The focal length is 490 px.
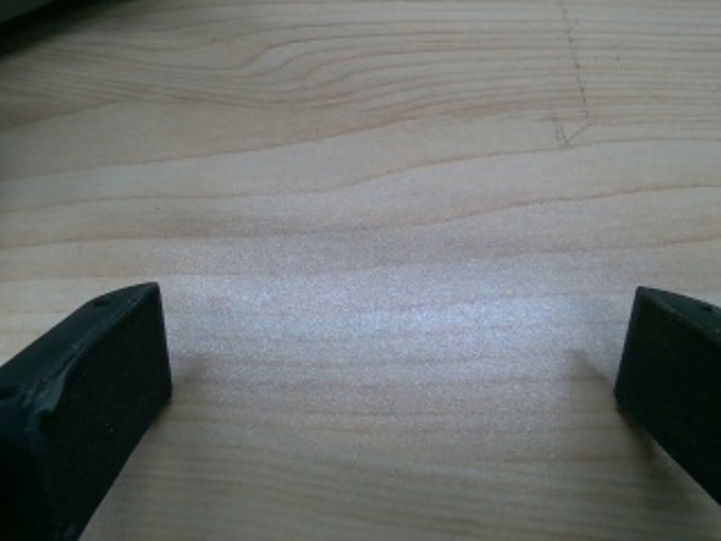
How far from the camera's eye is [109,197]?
6.2 cm

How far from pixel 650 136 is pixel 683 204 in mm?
12

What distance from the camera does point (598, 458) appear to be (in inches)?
2.04

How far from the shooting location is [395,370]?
55 millimetres

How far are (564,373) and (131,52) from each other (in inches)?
2.94

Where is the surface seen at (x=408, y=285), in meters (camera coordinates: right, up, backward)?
(0.006, -0.002, -0.059)

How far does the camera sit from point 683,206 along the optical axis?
2.63 inches

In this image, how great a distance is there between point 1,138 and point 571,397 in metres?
0.079

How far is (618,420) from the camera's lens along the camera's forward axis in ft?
0.176

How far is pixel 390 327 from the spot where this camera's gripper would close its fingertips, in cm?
5.6

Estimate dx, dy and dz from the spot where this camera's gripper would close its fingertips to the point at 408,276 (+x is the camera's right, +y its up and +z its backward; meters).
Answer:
(0.000, 0.006, 0.053)

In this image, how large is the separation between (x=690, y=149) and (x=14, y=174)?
0.306 ft

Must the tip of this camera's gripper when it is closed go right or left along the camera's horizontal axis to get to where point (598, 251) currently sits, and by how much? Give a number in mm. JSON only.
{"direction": "right", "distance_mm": 24}

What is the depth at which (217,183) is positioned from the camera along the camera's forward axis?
6.4 cm

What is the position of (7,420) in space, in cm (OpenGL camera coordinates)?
(-2.3, -1.0, -3.0)

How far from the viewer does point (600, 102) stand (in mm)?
74

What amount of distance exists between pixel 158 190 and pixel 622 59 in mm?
73

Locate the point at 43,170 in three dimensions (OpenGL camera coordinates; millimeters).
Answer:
(-42, 13, -63)

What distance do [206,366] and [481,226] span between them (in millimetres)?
38

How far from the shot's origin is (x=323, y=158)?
6.6 cm

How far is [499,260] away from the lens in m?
0.061
